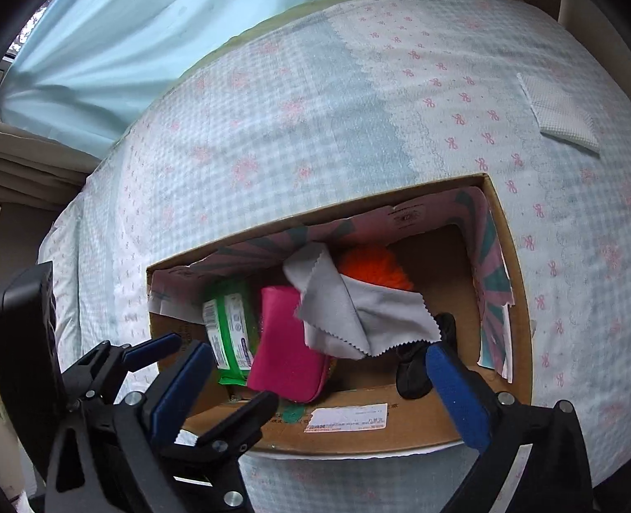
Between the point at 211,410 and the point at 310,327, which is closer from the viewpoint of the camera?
the point at 310,327

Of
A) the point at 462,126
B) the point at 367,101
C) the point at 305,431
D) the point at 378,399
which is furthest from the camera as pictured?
the point at 367,101

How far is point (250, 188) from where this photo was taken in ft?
1.025

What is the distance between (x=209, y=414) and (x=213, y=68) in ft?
1.986

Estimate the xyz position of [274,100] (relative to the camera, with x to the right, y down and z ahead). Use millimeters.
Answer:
(-60, -232, 321)

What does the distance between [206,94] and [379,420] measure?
1.852ft

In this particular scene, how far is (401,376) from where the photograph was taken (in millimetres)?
181

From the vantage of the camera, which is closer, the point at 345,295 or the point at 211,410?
the point at 345,295

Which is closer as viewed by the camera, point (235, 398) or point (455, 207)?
point (455, 207)

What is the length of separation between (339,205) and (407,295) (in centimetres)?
8.6

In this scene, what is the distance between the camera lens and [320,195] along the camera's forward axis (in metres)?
0.275

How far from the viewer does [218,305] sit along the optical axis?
0.834 feet

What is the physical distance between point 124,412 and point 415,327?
18.8cm

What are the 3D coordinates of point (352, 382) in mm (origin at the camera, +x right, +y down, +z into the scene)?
(36, 124, 227)

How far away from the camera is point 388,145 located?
254 mm

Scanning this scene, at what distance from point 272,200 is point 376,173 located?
0.409 ft

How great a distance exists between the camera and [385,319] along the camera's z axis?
7.27 inches

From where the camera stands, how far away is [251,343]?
23.9cm

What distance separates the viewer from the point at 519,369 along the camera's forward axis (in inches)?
4.37

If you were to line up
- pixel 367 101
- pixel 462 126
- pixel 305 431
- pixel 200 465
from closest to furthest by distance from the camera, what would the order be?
pixel 200 465 < pixel 305 431 < pixel 462 126 < pixel 367 101

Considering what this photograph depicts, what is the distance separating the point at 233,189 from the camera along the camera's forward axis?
0.323 metres

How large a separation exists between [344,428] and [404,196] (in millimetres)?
172

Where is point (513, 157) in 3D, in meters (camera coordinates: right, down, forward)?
(0.214, -0.112, 0.197)
